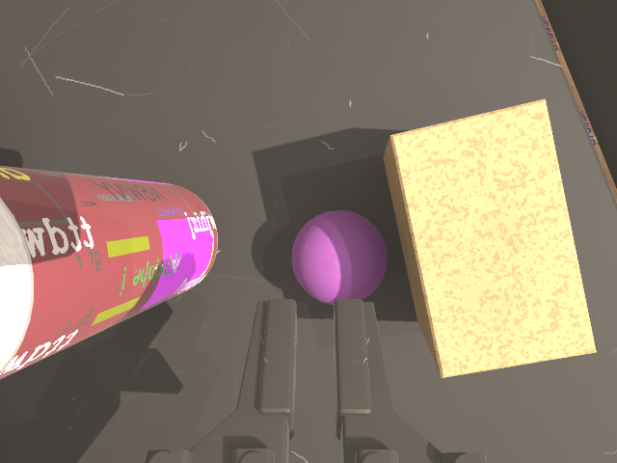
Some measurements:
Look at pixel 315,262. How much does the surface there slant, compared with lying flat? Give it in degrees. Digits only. 24
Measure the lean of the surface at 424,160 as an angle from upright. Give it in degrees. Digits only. 90
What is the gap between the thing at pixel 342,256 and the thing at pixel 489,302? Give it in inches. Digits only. 0.3
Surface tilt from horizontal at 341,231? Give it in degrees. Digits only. 38
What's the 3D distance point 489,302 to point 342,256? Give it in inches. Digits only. 2.3
